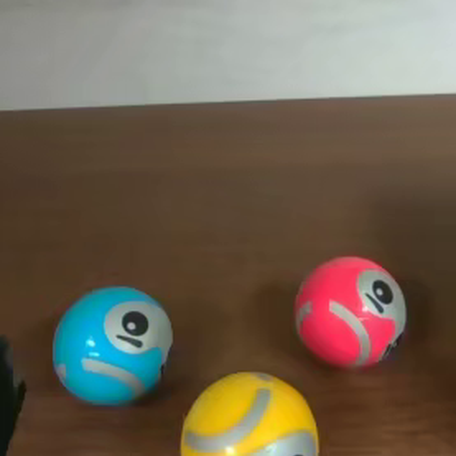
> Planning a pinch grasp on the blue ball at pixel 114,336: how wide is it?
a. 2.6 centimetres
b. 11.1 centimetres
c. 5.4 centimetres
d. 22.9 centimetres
c
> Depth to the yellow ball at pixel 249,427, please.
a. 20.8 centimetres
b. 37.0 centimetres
a
